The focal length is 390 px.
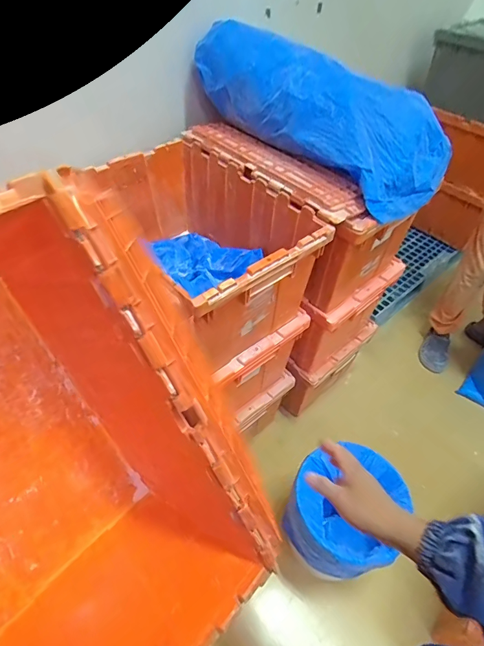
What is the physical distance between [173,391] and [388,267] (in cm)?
102.6

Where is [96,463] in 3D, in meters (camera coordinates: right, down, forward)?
(-0.268, 0.259, 0.718)

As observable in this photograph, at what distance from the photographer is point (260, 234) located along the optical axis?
1104mm

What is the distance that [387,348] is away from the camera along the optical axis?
176.1 centimetres

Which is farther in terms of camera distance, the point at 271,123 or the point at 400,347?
the point at 400,347

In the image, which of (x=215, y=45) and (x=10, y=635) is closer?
(x=10, y=635)

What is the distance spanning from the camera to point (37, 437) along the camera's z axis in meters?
0.660

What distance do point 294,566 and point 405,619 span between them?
1.134 ft

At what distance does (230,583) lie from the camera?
0.560 metres

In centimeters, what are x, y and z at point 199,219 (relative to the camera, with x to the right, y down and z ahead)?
(-14.3, -35.1, 131.5)

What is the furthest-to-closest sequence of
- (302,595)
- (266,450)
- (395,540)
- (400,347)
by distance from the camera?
(400,347)
(266,450)
(302,595)
(395,540)

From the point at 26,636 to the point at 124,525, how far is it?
201 millimetres

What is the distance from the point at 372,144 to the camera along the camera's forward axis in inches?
36.46

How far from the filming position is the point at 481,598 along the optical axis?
370mm

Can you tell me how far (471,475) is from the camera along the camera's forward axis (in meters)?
1.608

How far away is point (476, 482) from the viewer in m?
1.596

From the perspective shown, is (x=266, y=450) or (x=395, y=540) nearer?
(x=395, y=540)

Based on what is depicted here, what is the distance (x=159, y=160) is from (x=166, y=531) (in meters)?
0.988

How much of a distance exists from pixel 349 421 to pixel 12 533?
4.479 feet

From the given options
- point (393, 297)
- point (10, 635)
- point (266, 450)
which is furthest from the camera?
point (393, 297)

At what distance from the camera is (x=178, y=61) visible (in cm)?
151.7

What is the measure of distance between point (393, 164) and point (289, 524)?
1.052m

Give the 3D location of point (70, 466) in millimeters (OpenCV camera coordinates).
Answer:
(-304, 255, 691)
